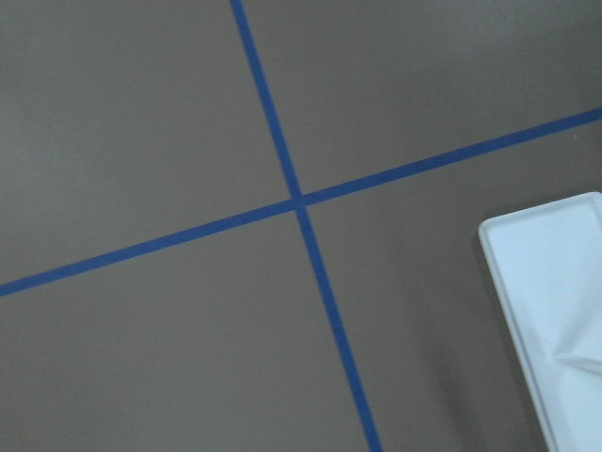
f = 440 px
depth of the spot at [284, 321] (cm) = 37.9
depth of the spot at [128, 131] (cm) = 42.1
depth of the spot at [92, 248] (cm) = 41.0
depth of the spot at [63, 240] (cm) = 41.5
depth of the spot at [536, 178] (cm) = 36.7
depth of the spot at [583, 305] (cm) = 34.8
